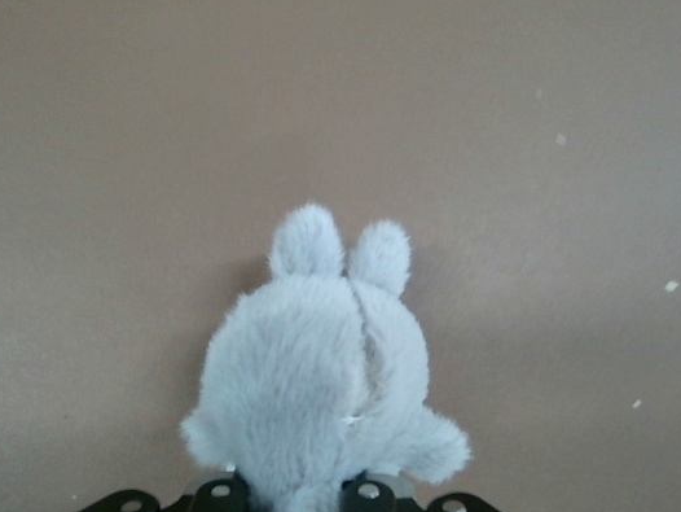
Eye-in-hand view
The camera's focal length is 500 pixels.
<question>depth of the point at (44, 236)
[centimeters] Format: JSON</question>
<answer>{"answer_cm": 18.9}</answer>
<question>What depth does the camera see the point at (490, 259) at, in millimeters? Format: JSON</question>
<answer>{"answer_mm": 214}</answer>
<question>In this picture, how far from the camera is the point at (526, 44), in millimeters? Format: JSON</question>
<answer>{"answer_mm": 239}</answer>
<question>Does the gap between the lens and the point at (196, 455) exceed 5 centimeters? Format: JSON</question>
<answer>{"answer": true}</answer>
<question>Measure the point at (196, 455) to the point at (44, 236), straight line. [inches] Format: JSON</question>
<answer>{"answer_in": 4.4}</answer>
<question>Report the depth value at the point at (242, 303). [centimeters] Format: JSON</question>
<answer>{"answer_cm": 13.9}</answer>
